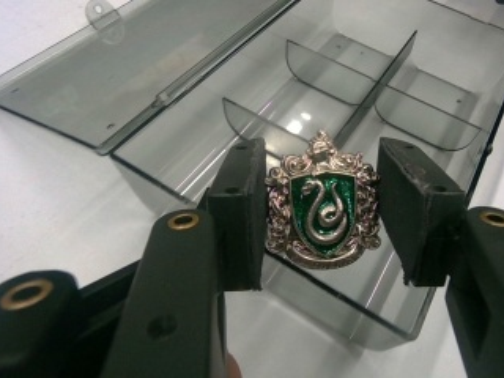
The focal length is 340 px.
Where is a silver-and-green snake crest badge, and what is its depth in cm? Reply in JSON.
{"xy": [323, 226], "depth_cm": 9.4}
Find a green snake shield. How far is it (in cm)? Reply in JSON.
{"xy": [323, 192], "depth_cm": 9.3}
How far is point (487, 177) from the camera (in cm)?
19.0
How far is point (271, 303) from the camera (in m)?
0.144
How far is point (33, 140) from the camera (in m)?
0.175
